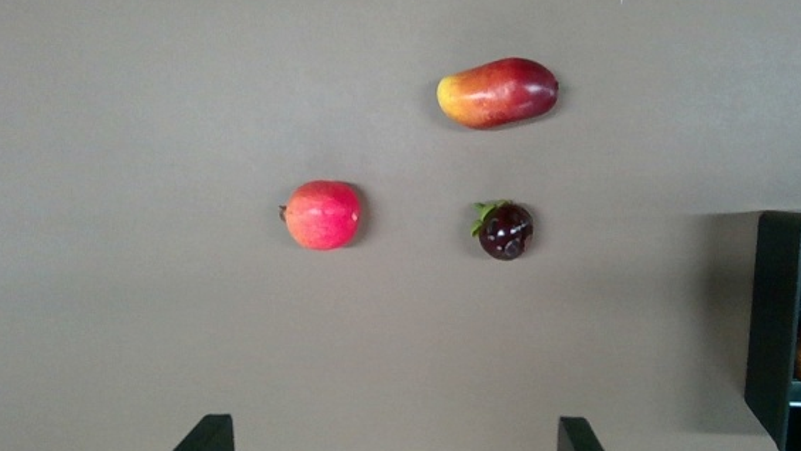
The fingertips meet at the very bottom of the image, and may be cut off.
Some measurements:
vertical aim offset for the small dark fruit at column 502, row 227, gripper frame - 3.6 centimeters up
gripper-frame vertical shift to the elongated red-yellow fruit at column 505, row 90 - 17.3 centimeters up
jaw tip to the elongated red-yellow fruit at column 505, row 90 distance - 43.8 centimeters
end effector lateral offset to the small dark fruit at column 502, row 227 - 8.5 centimeters to the right
